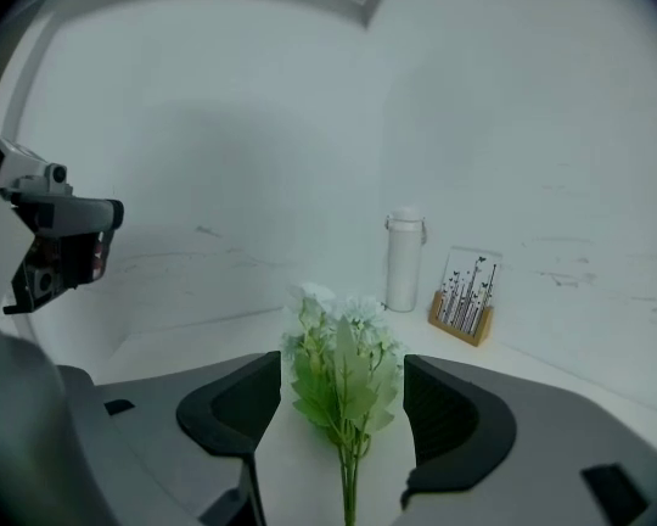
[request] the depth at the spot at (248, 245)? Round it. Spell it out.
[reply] Thirty-four centimetres
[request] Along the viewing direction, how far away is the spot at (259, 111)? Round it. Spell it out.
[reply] Twenty-nine centimetres
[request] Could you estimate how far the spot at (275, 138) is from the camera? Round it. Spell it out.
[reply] Thirty-two centimetres
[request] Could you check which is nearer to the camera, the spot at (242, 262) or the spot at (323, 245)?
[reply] The spot at (242, 262)
